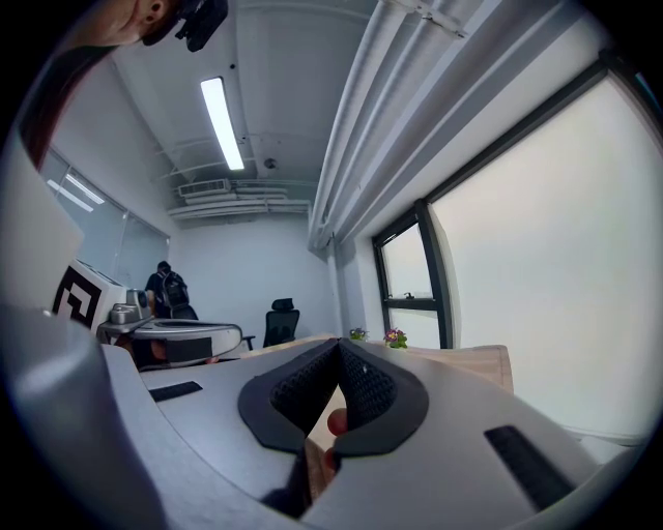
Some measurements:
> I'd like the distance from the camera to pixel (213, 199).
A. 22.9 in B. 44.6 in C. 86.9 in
C.
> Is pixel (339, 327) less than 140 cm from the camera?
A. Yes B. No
B.
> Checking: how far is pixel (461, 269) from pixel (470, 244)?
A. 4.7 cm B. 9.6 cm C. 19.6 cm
C.
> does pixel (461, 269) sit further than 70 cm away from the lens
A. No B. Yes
B.
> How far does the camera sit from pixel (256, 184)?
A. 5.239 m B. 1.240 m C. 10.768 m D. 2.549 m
D.
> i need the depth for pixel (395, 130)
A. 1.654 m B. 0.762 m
B.
